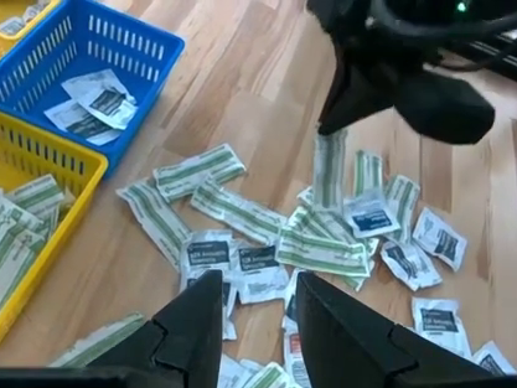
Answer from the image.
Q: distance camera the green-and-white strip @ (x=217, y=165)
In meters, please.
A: Somewhere near 0.378 meters.
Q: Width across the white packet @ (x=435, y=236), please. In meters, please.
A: roughly 0.057 meters
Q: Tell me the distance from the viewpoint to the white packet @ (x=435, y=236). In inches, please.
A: Around 15.8 inches.
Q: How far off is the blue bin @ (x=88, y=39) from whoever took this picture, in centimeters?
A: The camera is 38.6 centimeters from the blue bin @ (x=88, y=39).
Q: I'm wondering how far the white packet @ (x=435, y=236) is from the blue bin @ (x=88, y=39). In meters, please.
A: Just about 0.393 meters.
